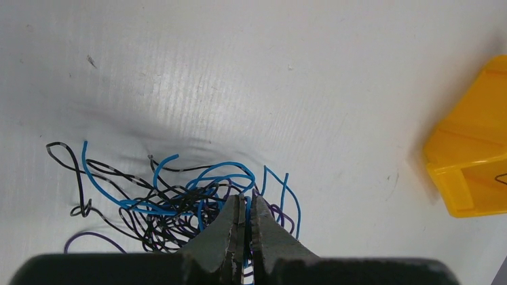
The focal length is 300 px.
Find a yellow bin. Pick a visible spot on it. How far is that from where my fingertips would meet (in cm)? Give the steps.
Where the fingertips would meet: at (247, 199), depth ≈ 14.9 cm
Yellow bin: at (481, 144), depth ≈ 29.4 cm
Forward = object depth − fingertip depth = 29.4 − 14.9 = 14.5 cm
Right of the fingertips ≈ 23.6 cm
Down from the fingertips ≈ -3.7 cm
Straight-line distance = √(forward² + right² + down²) = √(14.5² + 23.6² + (-3.7)²) = 27.9 cm
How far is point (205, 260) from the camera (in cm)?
7.0
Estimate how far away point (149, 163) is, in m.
0.202
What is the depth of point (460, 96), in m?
0.346
